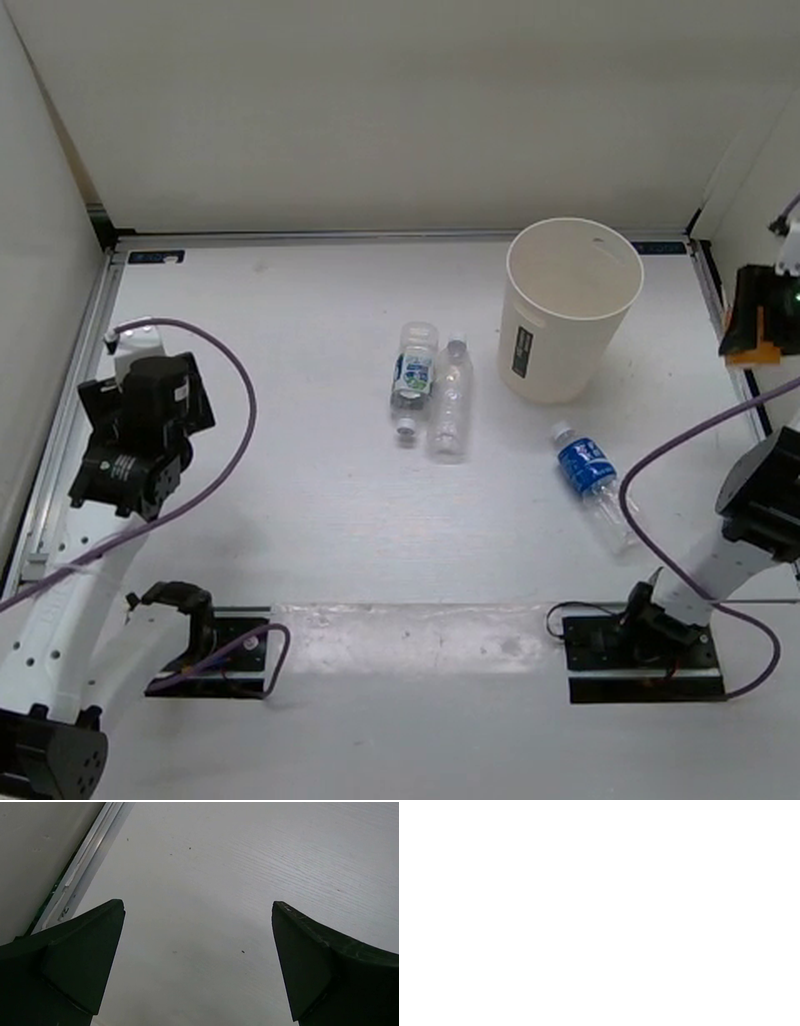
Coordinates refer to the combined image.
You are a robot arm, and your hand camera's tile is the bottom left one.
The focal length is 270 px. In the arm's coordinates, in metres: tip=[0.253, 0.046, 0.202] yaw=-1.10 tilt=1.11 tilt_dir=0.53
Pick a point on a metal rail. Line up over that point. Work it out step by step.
Metal rail: at (109, 820)
Spot straight below the gripper: (220, 923)
Gap right in the picture: about -0.179 m
Gap up in the picture: about 0.164 m
Picture right, in the arm's axes = (cos(yaw), sin(yaw)) = (cos(-1.10), sin(-1.10)) = (0.454, -0.891)
Picture up, in the arm's axes = (-sin(yaw), cos(yaw)) = (0.891, 0.454)
Move = gap right * picture right + gap up * picture up = -0.179 * (0.454, -0.891) + 0.164 * (0.891, 0.454) = (0.065, 0.234) m
New position = tip + move = (0.253, 0.046) + (0.065, 0.234) = (0.318, 0.280) m
Distance to move = sqrt(0.065^2 + 0.234^2) = 0.243 m
Lined up to begin with (within 0.02 m)? 0.243 >= 0.02, so no
